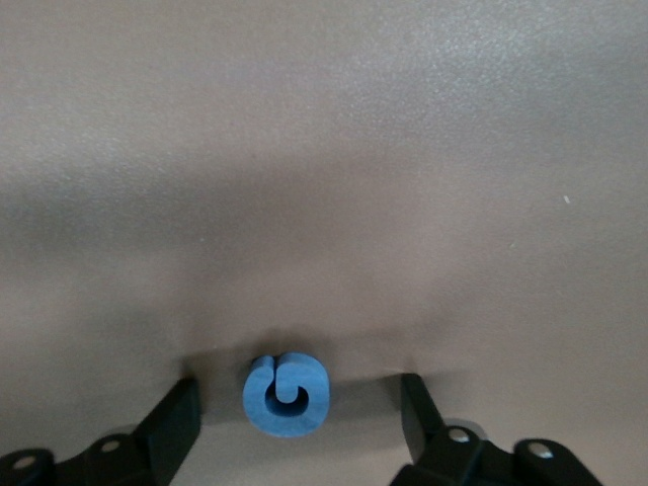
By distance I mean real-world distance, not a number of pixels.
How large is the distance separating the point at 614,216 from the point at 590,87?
1.71 inches

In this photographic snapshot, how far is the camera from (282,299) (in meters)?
0.136

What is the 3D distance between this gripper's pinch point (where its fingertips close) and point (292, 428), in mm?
24

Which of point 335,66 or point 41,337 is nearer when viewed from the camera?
point 335,66

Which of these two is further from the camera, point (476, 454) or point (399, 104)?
point (399, 104)

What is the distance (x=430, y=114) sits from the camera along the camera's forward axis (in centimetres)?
12.2

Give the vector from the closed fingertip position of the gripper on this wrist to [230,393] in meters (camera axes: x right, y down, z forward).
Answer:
(-0.025, -0.004, -0.018)

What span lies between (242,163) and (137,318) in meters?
0.066

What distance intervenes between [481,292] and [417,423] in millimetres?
50

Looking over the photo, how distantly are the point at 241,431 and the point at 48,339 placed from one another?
0.078m

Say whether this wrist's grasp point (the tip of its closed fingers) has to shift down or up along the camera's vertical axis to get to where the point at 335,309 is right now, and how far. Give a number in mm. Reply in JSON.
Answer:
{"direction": "up", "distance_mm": 37}

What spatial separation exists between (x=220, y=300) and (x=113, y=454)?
5.3cm

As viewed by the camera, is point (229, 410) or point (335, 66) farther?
point (229, 410)

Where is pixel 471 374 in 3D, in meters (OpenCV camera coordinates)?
(0.054, 0.048, 0.146)

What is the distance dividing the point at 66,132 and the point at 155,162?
2.8 cm

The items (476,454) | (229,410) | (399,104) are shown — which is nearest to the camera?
(476,454)

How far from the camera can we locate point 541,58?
0.387 ft

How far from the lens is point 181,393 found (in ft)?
0.446

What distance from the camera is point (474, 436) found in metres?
0.106

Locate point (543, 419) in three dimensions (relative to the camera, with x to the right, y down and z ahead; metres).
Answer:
(0.085, 0.068, 0.152)

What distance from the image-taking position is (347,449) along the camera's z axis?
0.503 ft

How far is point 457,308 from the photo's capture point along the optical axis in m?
0.139

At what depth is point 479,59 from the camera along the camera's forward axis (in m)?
0.118

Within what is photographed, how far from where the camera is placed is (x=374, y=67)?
0.118m

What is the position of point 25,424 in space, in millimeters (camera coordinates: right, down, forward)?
(-114, 68, 147)

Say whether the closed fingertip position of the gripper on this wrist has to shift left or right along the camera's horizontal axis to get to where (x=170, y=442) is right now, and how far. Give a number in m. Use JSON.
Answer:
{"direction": "left", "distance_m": 0.038}

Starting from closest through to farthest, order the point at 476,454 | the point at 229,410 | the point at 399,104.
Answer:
the point at 476,454 < the point at 399,104 < the point at 229,410
